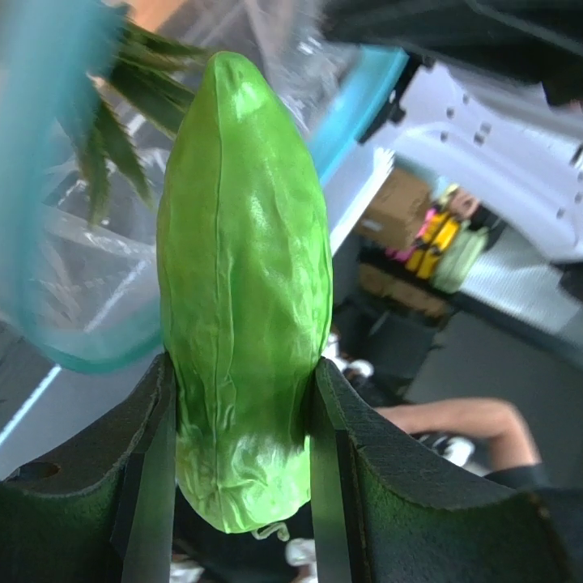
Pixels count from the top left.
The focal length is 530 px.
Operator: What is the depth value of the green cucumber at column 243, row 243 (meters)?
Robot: 0.11
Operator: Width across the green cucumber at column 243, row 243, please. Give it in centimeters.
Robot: 4
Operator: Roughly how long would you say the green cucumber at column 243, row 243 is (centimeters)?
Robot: 12
